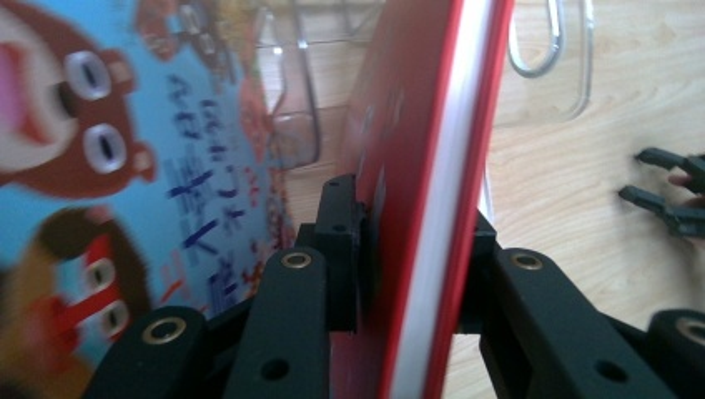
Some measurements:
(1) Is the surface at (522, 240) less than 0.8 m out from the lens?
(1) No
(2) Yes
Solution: (2)
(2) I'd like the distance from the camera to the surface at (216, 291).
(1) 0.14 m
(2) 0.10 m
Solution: (1)
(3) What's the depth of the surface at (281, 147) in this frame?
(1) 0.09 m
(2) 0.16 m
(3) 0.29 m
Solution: (3)
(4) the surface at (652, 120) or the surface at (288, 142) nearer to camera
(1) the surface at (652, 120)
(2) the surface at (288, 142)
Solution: (2)
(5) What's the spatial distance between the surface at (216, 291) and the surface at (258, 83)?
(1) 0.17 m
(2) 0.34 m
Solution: (1)
